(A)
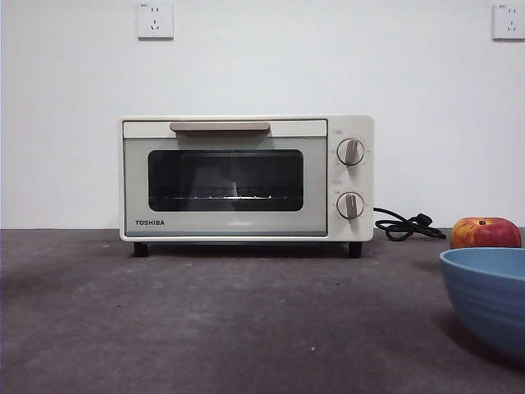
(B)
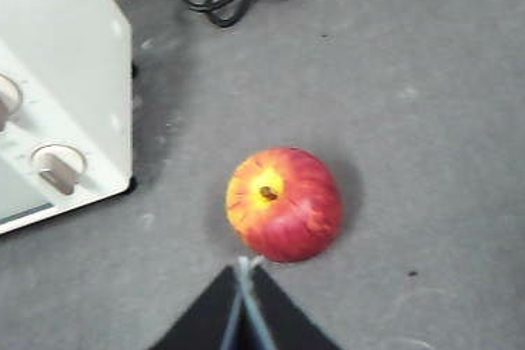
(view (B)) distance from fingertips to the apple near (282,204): 259 mm
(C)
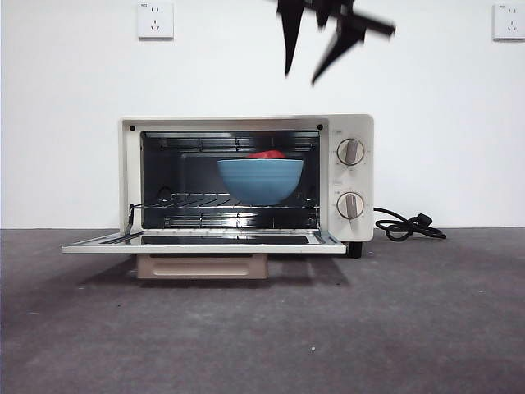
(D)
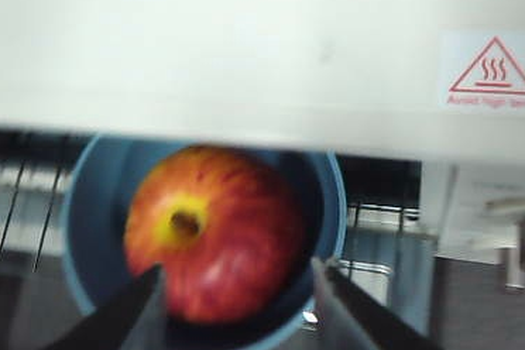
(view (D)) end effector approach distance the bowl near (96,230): 131 mm
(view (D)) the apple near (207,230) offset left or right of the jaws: 14 mm left
